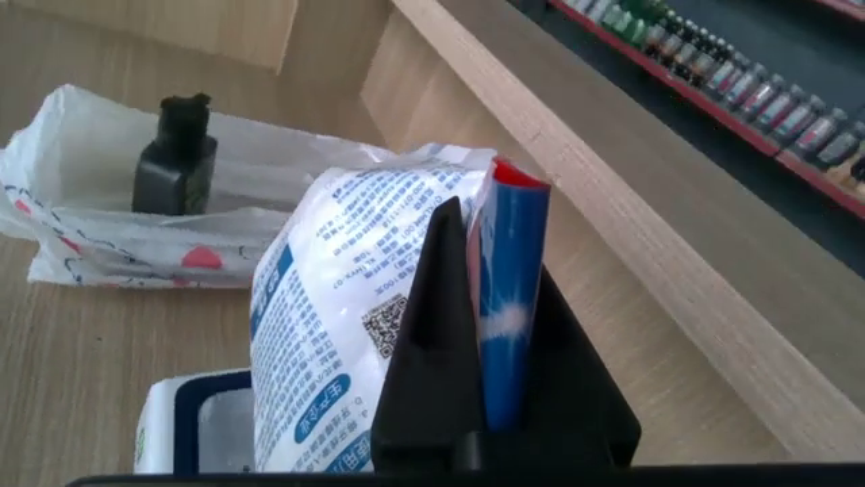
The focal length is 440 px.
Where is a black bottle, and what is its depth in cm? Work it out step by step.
Pixel: (176, 163)
Edge pixels: (167, 214), (186, 98)
Apparent span = sqrt((186 - 167)^2 + (214 - 98)^2) = 118 px
Physical span: about 8.7 cm
Depth = focal length * physical span / apparent span = 440 * 8.7 / 118 = 32.4 cm
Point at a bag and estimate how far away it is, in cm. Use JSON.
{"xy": [110, 245], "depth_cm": 30.7}
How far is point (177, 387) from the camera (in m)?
0.251
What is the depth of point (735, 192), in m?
0.271
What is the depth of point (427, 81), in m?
0.603
